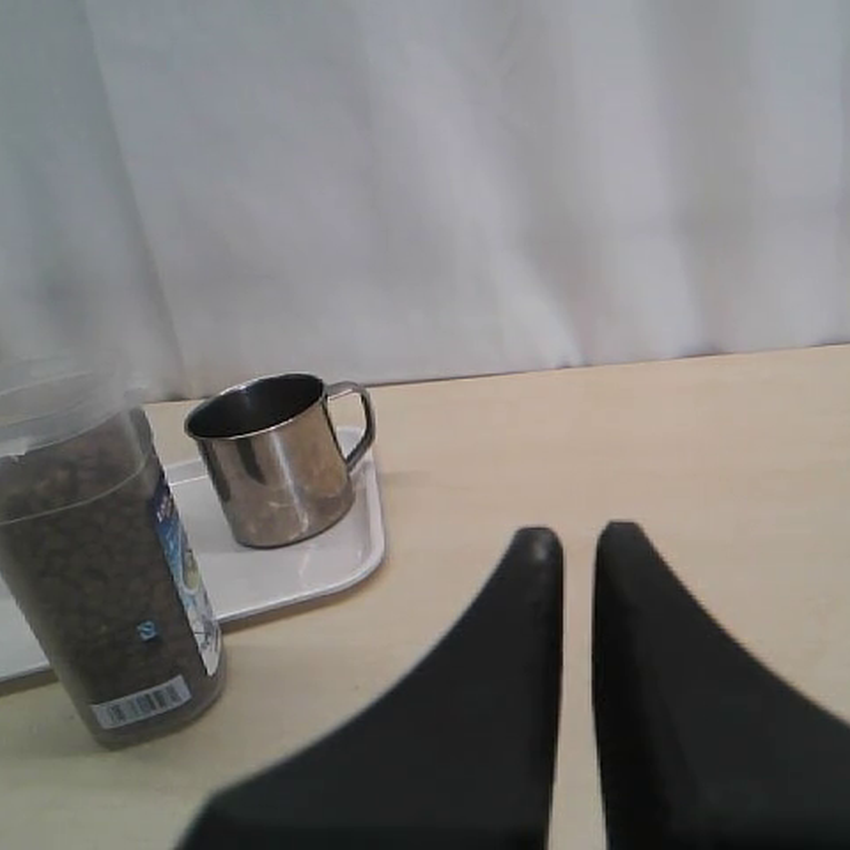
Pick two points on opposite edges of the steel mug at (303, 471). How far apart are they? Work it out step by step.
Actual span ~ 11.6 cm
Edge pixels: (261, 377), (328, 526)
Apparent span = sqrt((328 - 261)**2 + (526 - 377)**2) = 163 px
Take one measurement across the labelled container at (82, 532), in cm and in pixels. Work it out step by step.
Actual span ~ 18.4 cm
Edge pixels: (24, 364), (153, 735)
Apparent span = sqrt((153 - 24)**2 + (735 - 364)**2) = 393 px
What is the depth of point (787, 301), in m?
0.746
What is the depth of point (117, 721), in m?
0.412
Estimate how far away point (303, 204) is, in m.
0.727
